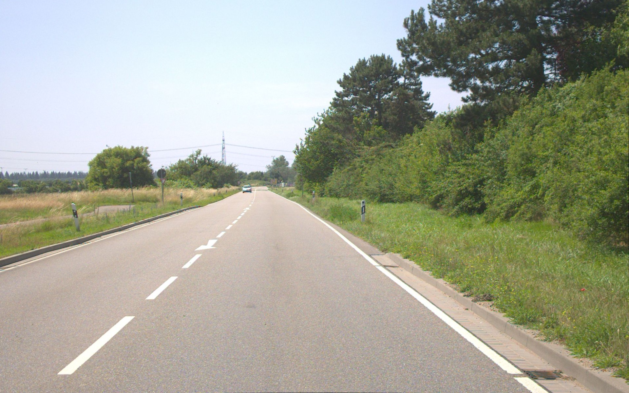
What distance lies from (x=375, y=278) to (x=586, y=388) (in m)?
9.96

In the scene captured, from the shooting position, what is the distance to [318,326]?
12.2 metres

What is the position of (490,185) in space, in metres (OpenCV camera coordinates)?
(6.18, -0.24, 38.88)

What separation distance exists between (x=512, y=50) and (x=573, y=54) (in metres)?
7.65

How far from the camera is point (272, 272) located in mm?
19760

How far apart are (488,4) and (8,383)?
122ft

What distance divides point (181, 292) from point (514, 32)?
28.0 metres

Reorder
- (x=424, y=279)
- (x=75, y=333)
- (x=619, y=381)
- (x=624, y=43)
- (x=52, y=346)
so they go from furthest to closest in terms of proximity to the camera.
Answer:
(x=624, y=43) > (x=424, y=279) > (x=75, y=333) > (x=52, y=346) > (x=619, y=381)

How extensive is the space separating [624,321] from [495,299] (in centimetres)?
218

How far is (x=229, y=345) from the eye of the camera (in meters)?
10.9

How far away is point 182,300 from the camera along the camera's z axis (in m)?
15.1

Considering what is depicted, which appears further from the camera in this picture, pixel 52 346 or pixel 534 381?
pixel 52 346

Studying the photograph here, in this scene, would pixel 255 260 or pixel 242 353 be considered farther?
pixel 255 260

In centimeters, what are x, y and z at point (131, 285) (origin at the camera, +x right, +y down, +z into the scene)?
(-288, 146, 1784)

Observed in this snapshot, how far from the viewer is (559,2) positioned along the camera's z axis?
133 ft

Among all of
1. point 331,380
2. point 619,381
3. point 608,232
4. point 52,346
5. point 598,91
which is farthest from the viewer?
point 598,91

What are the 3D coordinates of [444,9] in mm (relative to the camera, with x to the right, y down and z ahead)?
(5245, -7222, 44513)

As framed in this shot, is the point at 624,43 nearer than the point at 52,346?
No

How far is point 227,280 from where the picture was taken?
59.6 ft

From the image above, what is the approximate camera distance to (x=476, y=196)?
39128 mm

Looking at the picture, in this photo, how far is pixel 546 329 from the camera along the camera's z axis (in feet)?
35.4

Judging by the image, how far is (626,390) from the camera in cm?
783

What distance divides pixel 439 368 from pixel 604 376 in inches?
61.1
